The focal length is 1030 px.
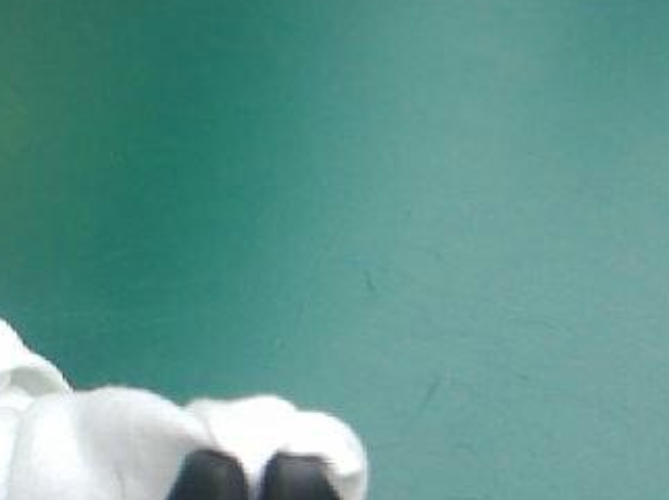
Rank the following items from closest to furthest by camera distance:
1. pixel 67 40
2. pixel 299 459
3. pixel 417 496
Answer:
1. pixel 299 459
2. pixel 417 496
3. pixel 67 40

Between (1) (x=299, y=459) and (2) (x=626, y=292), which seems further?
(2) (x=626, y=292)

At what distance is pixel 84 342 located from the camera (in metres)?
0.436

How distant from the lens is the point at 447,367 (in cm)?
42.3

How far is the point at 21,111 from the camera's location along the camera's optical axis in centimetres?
48.9

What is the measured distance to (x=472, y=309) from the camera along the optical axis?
433mm

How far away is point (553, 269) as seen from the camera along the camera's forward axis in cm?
43.9

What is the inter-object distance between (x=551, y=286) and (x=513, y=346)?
0.103ft

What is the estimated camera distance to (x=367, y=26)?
0.500 m

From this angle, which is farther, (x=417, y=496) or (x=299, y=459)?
(x=417, y=496)

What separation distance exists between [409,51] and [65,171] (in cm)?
17.2

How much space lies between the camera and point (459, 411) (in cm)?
41.5

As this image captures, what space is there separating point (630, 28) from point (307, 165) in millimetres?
162

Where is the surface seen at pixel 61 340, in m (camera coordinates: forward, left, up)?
(0.437, 0.118, -0.039)

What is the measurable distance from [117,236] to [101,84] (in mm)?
85

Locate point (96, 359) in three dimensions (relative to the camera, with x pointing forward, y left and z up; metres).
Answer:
(0.432, 0.101, -0.047)

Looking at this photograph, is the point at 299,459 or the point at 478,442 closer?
the point at 299,459

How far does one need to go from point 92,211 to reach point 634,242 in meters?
0.235

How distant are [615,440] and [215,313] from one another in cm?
16.7

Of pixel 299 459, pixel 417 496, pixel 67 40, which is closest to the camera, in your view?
pixel 299 459

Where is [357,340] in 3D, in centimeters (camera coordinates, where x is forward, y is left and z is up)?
(42.9, -0.9, -3.8)

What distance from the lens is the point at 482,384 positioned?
0.419m

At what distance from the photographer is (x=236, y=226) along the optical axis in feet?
1.495
